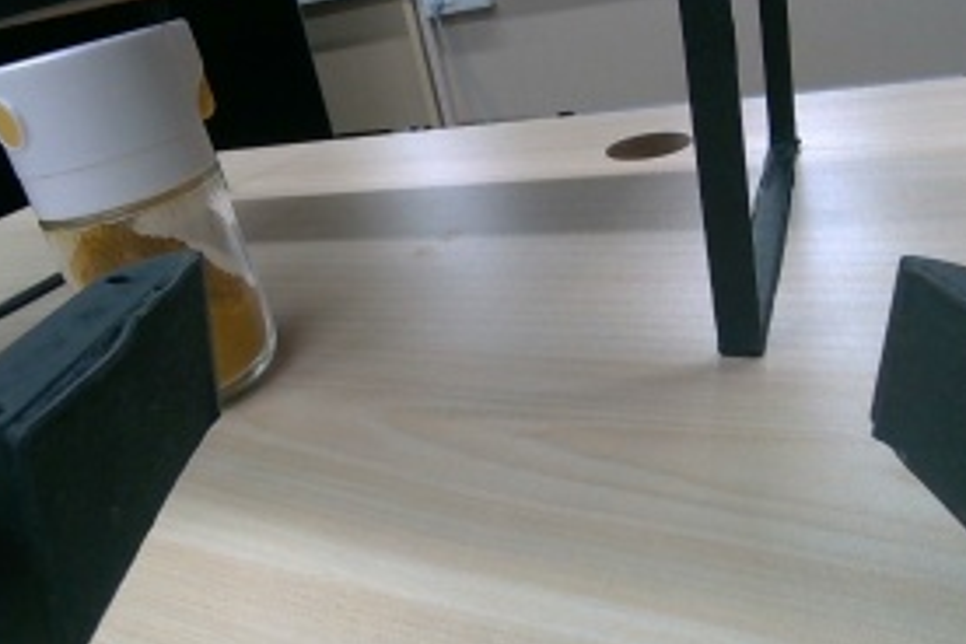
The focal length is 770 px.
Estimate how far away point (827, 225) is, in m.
0.349
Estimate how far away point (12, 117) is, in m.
0.248
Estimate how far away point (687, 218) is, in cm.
39.0
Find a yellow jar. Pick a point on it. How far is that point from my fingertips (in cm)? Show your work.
Where the fingertips would meet: pixel (532, 276), depth ≈ 11.2 cm
Yellow jar: pixel (131, 197), depth ≈ 26.5 cm
Ahead = object depth − fingertip depth = 26.5 − 11.2 = 15.3 cm
Right of the fingertips ≈ -12.7 cm
Down from the fingertips ≈ -1.8 cm
Distance = √(ahead² + right² + down²) = √(15.3² + (-12.7)² + (-1.8)²) = 20.0 cm
